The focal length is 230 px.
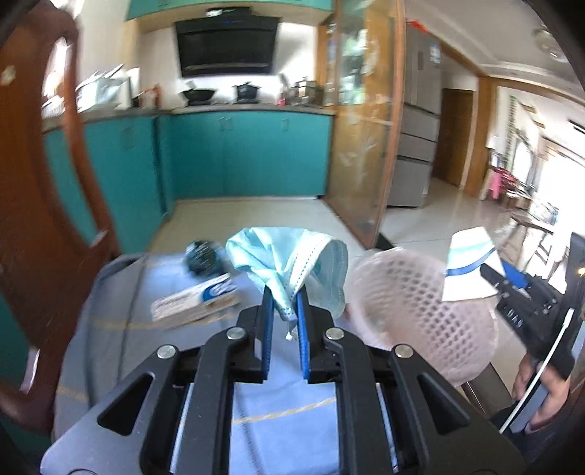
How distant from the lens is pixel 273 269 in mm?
119

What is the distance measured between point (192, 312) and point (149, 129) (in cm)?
124.9

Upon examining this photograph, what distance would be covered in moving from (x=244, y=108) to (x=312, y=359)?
5.837 ft

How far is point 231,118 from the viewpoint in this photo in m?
1.521

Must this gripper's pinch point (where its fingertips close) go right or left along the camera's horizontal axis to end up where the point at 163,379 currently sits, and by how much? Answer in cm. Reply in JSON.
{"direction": "left", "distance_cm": 3.5}

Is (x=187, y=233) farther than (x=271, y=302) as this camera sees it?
Yes

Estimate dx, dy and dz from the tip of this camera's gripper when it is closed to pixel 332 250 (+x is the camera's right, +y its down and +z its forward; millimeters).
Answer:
(31, -25, 7)

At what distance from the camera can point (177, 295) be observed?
314 mm

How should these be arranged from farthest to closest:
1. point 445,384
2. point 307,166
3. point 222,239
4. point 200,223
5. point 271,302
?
point 307,166 → point 200,223 → point 222,239 → point 271,302 → point 445,384

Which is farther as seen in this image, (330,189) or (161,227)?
(330,189)

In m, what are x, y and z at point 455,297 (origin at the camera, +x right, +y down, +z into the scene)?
(0.211, 0.077, 0.207)

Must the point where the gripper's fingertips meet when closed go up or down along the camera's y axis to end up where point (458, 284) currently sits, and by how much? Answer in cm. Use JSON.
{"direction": "down", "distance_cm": 2.5}

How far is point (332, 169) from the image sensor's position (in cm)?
180.8

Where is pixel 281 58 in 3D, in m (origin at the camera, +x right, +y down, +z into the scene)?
(-0.023, -1.761, 1.730)

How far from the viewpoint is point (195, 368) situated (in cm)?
6.2

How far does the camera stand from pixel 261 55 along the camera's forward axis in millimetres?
1579

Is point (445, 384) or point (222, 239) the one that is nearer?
point (445, 384)

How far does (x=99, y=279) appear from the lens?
308 millimetres

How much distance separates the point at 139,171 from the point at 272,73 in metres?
1.582

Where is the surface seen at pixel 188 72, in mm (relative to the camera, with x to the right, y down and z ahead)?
(-908, -1550, 1572)

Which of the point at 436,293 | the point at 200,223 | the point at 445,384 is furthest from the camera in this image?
the point at 200,223

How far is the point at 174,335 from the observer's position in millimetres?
275

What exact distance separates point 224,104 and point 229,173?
0.565 meters

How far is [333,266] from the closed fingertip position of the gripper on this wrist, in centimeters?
3.7

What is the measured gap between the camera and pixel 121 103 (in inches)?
30.74

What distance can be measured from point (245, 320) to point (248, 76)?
2.284 meters

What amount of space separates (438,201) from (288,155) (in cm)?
214.8
